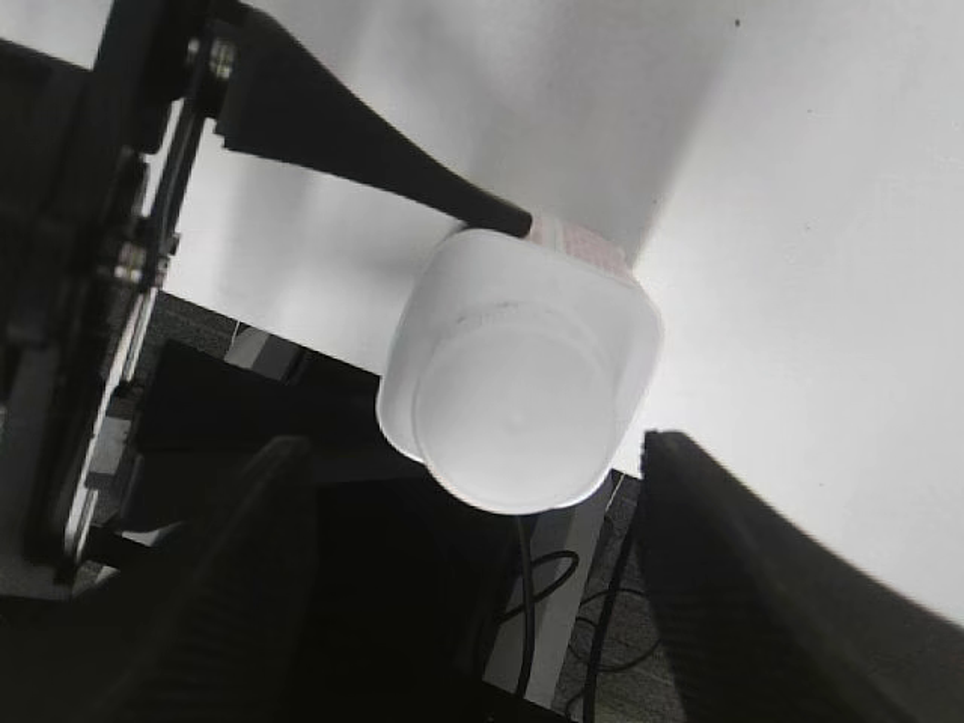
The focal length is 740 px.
| the cap located at <518, 398> offset from gripper (L/R) (m; count right as positive) | 0.008 |
| tool tip to the cap located at <518, 398> along axis (m) | 0.023 |
| gripper-frame vertical shift to the cap located at <518, 398> (m; use signs: + is down) | -0.004 |
